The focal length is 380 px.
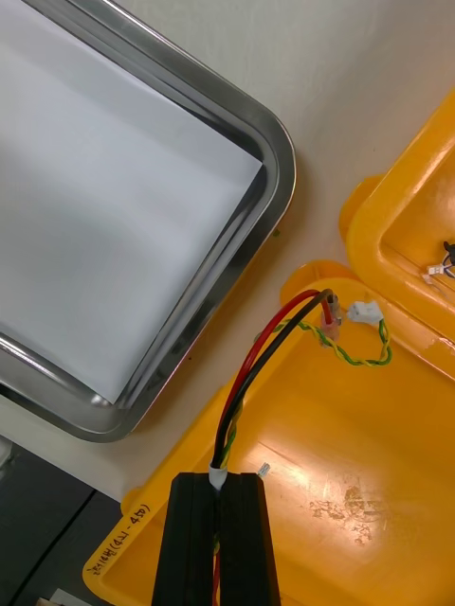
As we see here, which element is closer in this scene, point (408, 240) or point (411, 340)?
point (411, 340)

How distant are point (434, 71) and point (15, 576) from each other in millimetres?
665

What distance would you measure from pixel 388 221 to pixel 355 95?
0.296 ft

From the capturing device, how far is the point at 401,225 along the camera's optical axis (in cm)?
22.5

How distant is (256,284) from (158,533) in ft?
0.83

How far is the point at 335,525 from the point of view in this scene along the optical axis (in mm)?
314

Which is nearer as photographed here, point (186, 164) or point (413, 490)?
point (186, 164)

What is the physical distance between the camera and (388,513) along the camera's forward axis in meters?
0.30

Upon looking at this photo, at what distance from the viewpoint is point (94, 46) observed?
0.21m

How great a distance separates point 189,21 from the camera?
204 millimetres

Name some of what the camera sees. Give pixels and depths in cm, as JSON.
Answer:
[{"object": "small white connector", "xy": [435, 270], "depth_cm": 22.8}]

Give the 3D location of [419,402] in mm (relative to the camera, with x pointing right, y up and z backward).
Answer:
(142, -71, -264)

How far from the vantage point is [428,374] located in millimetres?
255

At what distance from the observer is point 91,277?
0.863ft

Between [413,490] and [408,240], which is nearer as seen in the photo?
[408,240]

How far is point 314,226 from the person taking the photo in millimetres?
233

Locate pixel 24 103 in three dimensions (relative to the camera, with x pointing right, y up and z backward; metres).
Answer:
(-0.120, 0.123, -0.228)

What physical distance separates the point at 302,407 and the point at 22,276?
8.94 inches
